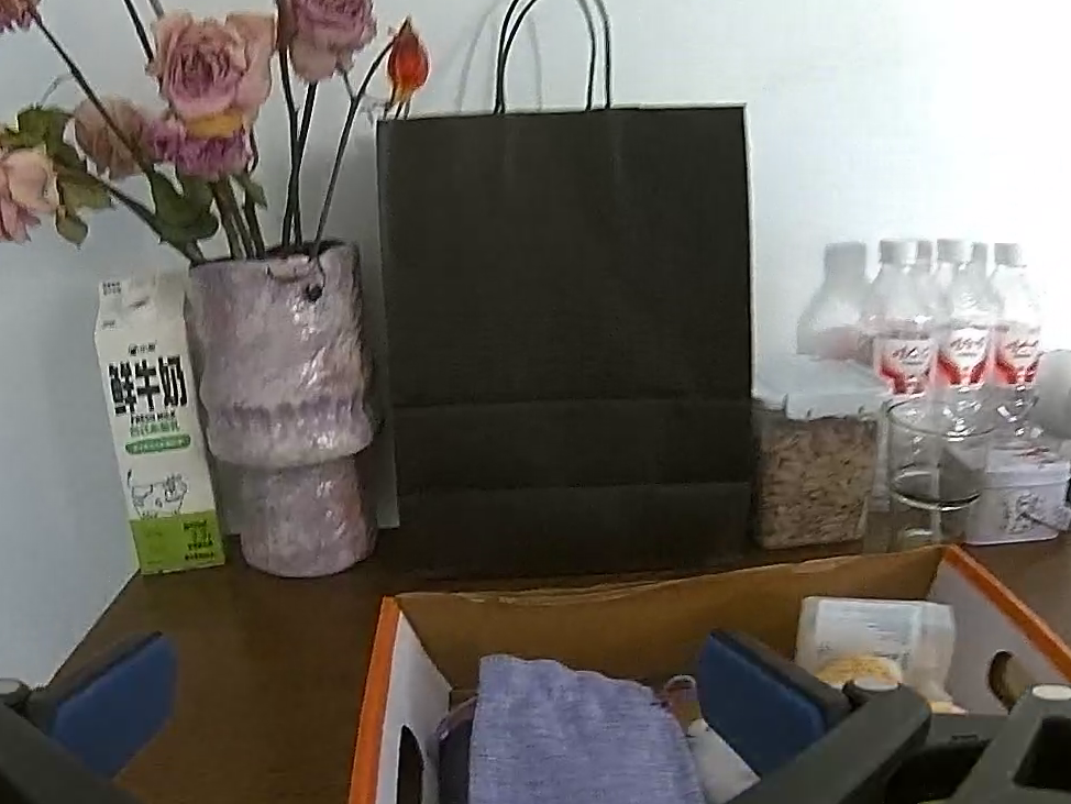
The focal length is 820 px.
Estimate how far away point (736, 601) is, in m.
0.424
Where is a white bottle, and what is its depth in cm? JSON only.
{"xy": [898, 320], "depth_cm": 59.7}
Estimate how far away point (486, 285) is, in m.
0.547
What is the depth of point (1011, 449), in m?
0.558
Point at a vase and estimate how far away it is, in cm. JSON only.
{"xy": [276, 326], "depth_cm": 54.7}
